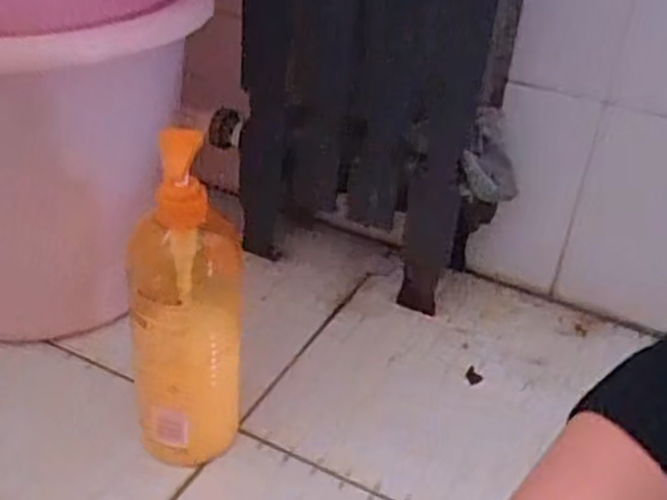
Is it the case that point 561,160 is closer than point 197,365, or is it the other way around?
point 197,365

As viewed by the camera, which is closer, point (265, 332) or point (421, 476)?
point (421, 476)

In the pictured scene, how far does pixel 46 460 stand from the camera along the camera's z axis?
614mm

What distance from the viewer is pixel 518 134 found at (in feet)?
2.387

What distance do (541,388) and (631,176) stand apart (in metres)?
0.207

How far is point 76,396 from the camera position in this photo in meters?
0.671

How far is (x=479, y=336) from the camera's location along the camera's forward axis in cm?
76.8

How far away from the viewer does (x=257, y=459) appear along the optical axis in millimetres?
627

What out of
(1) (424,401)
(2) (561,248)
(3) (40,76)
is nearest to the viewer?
(3) (40,76)

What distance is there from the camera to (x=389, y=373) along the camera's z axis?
0.726m

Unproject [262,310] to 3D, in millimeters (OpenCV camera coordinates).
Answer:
(-69, 58, 777)

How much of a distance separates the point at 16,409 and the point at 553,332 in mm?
498

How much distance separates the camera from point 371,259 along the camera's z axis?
865 mm

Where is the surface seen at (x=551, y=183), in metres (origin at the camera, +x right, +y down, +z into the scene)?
(0.201, -0.062, 0.743)

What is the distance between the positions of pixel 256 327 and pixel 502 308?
0.819 ft

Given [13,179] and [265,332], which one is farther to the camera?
[265,332]

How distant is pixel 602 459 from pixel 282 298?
1.752 feet

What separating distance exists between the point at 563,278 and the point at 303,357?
28.0 centimetres

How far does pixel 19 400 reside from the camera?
2.161ft

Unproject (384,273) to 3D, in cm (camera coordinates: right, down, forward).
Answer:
(5.4, 2.5, 85.4)

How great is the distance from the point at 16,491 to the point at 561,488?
1.452ft

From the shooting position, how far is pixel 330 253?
870mm

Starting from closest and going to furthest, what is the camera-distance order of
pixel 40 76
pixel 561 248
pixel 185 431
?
pixel 40 76
pixel 185 431
pixel 561 248
